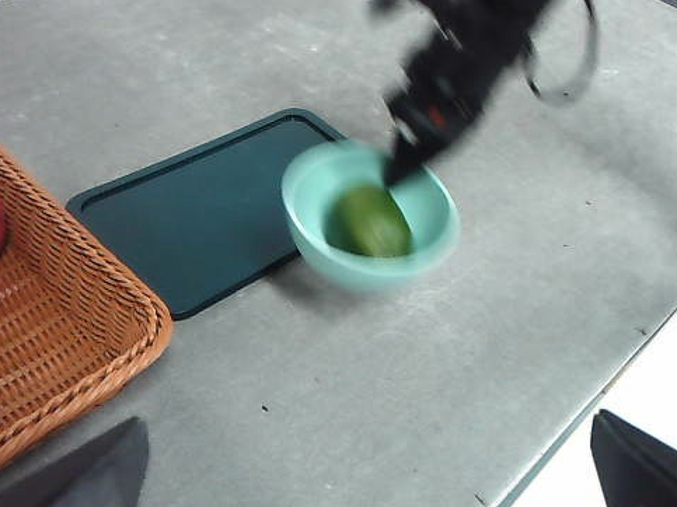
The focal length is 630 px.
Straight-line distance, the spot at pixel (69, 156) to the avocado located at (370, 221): 31.3 cm.
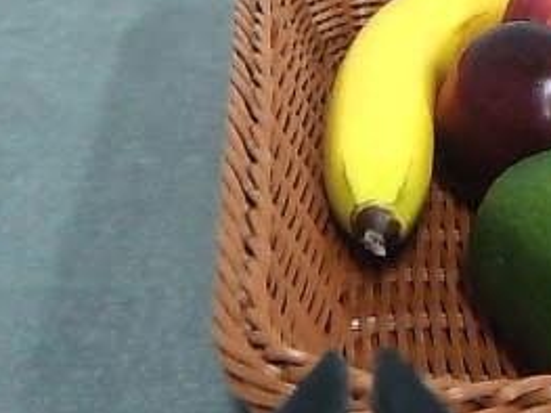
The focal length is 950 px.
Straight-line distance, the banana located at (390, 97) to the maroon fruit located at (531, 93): 4.7 cm.
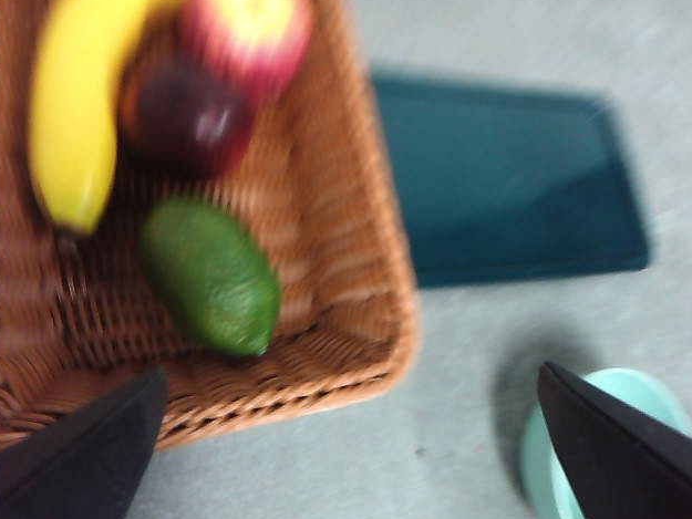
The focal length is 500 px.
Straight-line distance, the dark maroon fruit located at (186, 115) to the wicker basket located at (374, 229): 10.8 cm.
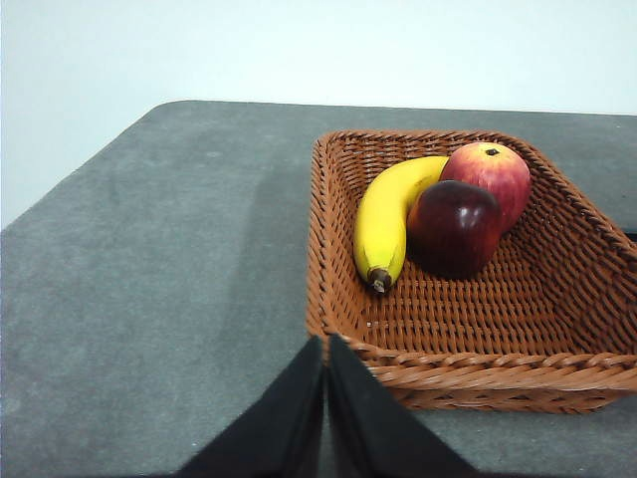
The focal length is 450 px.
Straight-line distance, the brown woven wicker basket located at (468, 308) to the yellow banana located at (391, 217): 8.0 cm.
